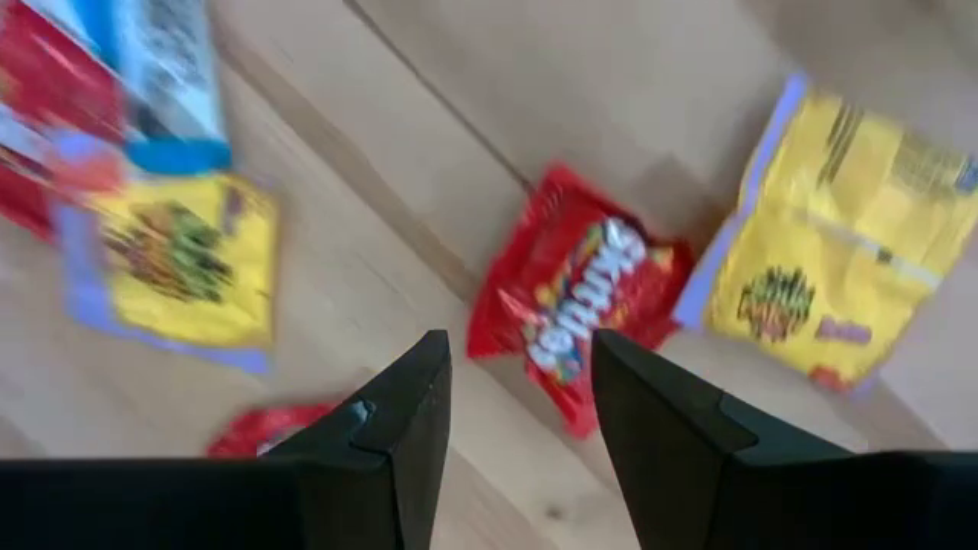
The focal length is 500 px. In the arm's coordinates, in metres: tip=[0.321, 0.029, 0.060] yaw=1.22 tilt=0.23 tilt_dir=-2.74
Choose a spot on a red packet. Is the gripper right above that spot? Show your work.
Red packet: at (586, 275)
Where the gripper would land: (545, 297)
Error right in the picture ≈ 0.013 m
Error up in the picture ≈ 0.008 m
Picture right, in the arm's axes = (cos(yaw), sin(yaw)) = (cos(1.22), sin(1.22)) = (0.344, 0.939)
Picture up, in the arm's axes = (-sin(yaw), cos(yaw)) = (-0.939, 0.344)
Move = error right * picture right + error up * picture up = 0.013 * (0.344, 0.939) + 0.008 * (-0.939, 0.344) = (-0.003, 0.015) m
Goal = tip + move = (0.321, 0.029) + (-0.003, 0.015) = (0.318, 0.044) m
Length of the move = sqrt((-0.003)^2 + 0.015^2) = 0.015 m
Lined up (within 0.02 m)? 0.015 < 0.02, so yes
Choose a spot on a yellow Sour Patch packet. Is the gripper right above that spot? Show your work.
Yellow Sour Patch packet: at (841, 242)
Where the gripper would land: (545, 297)
Error right in the picture ≈ 0.091 m
Error up in the picture ≈ 0.020 m
Picture right, in the arm's axes = (cos(yaw), sin(yaw)) = (cos(1.22), sin(1.22)) = (0.344, 0.939)
Picture up, in the arm's axes = (-sin(yaw), cos(yaw)) = (-0.939, 0.344)
Move = error right * picture right + error up * picture up = 0.091 * (0.344, 0.939) + 0.020 * (-0.939, 0.344) = (0.013, 0.092) m
Goal = tip + move = (0.321, 0.029) + (0.013, 0.092) = (0.334, 0.121) m
Length of the move = sqrt(0.013^2 + 0.092^2) = 0.093 m
Lined up (within 0.02 m)? 0.093 >= 0.02, so no
